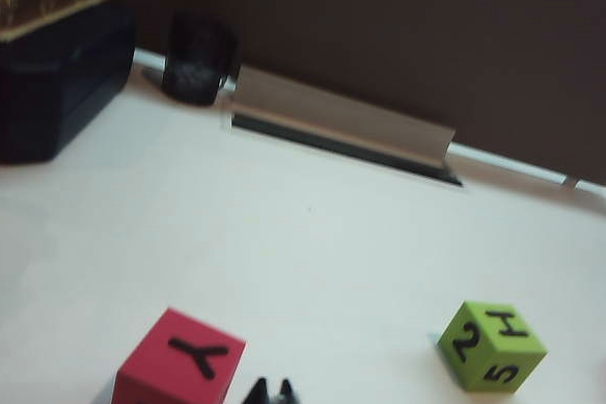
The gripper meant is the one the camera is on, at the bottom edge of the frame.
lateral correction for the green block at column 492, row 350 - right: 13.7 cm
the pinkish-red block at column 174, row 379 left-right relation to gripper - left
fingertip plane to the green block at column 492, row 350 - 19.3 cm
forward distance from the gripper tips along the approach axis to the pinkish-red block at column 174, row 379 - 9.9 cm
